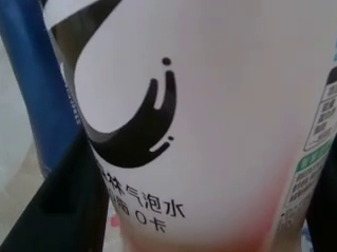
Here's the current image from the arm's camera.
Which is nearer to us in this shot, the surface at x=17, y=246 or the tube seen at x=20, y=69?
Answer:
Should be the surface at x=17, y=246.
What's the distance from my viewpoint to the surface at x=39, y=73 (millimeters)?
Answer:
I'd estimate 147 mm.
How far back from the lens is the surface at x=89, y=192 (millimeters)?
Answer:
Estimated at 90 mm.
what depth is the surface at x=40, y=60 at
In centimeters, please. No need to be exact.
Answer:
Roughly 14 cm.
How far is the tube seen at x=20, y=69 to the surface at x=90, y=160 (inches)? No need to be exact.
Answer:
Best guess: 3 in.
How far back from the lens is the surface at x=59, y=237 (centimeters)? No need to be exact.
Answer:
That's 8 cm.
